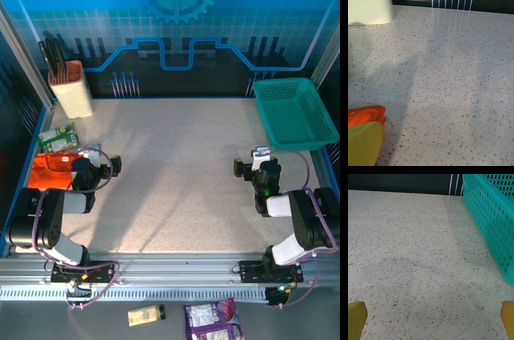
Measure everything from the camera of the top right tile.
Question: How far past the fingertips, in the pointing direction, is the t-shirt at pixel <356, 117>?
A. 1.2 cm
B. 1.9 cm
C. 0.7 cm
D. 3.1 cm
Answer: D

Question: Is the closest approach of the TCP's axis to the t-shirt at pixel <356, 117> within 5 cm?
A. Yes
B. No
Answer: B

